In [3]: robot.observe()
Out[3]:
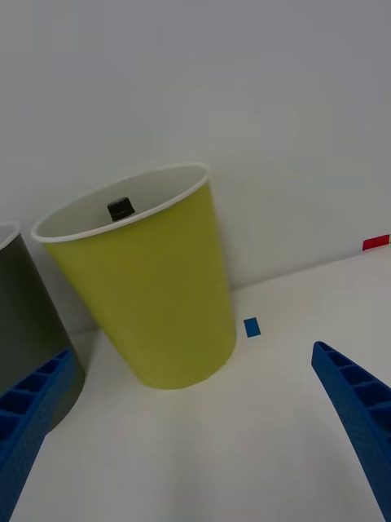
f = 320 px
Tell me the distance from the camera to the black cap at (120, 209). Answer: about 41.9 centimeters
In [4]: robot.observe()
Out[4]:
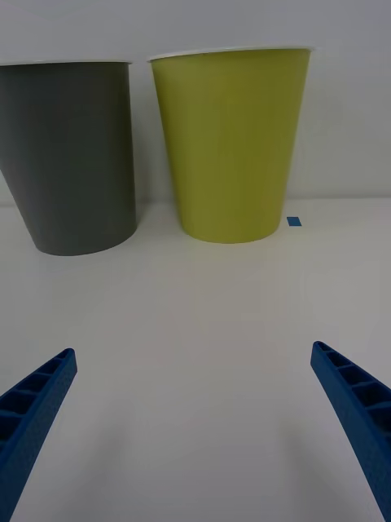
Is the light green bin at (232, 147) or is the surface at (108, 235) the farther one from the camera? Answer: the surface at (108, 235)
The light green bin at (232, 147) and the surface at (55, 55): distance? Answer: about 33.4 centimeters
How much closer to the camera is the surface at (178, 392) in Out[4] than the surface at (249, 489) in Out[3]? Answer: 3.6 centimeters
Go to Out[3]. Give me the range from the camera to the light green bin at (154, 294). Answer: about 32.1 centimeters
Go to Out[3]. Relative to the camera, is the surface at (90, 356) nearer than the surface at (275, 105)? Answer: no
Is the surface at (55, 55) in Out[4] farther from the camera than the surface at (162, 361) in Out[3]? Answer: yes
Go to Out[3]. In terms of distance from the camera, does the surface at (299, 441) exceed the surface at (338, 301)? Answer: no
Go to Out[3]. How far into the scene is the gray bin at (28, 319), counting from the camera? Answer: about 35.8 centimeters
